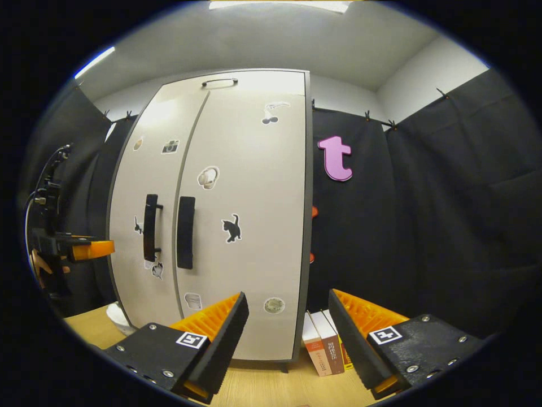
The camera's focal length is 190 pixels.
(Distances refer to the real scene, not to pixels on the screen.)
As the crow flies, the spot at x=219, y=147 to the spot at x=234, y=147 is 36 mm.
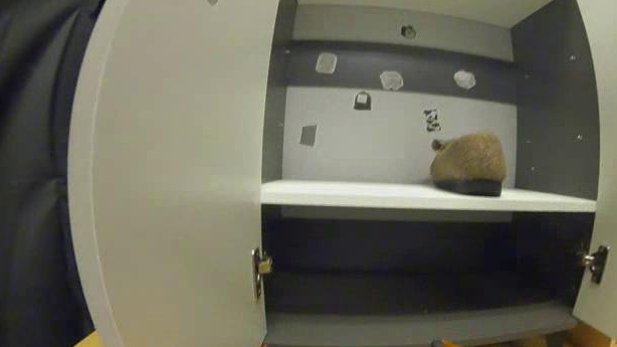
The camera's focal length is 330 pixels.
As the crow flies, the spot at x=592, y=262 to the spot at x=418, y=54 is 557 mm.
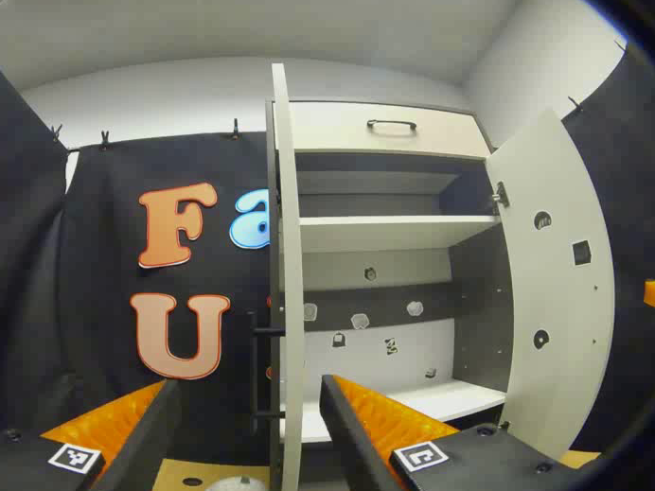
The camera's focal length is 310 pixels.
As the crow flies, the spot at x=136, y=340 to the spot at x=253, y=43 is 2569 mm.
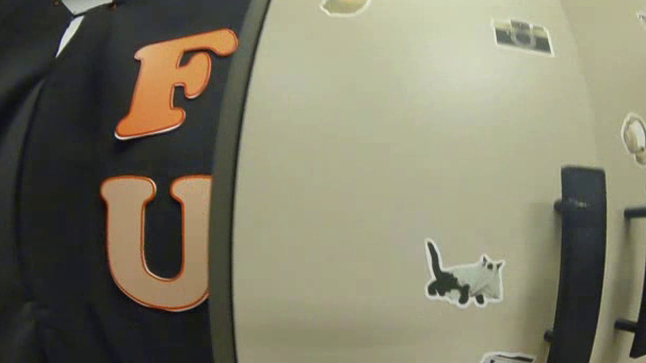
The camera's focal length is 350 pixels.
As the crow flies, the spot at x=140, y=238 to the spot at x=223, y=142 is 555 mm.
